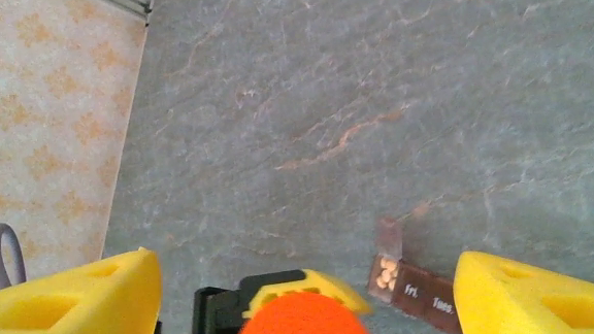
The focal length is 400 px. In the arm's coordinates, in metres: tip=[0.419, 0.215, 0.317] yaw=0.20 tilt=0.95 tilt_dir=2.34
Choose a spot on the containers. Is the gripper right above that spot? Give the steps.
Containers: pixel (419, 291)
Spot straight below the gripper: (528, 251)
Gap right in the picture ≈ -0.085 m
Gap up in the picture ≈ -0.033 m
Picture right, in the arm's axes = (cos(yaw), sin(yaw)) = (cos(0.20), sin(0.20)) = (0.980, 0.199)
Picture up, in the arm's axes = (-sin(yaw), cos(yaw)) = (-0.199, 0.980)
Move = gap right × picture right + gap up × picture up = -0.085 × (0.980, 0.199) + (-0.033) × (-0.199, 0.980) = (-0.077, -0.049) m
Goal = tip + move = (0.419, 0.215) + (-0.077, -0.049) = (0.342, 0.166) m
Length of the move = √((-0.077)² + (-0.049)²) = 0.091 m
Lined up (within 0.02 m)? 0.091 ≥ 0.02, so no
